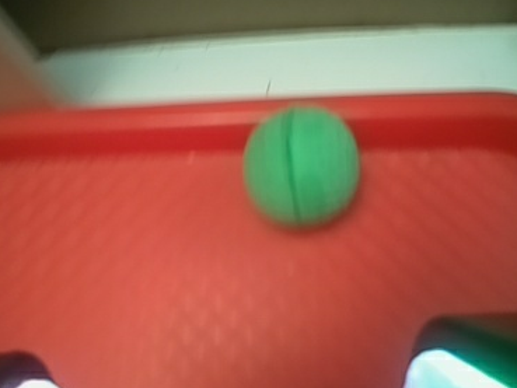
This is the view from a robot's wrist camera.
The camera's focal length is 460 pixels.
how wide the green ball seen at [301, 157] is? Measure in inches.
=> ~1.6 inches.
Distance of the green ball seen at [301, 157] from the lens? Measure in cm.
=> ~15.3 centimetres.
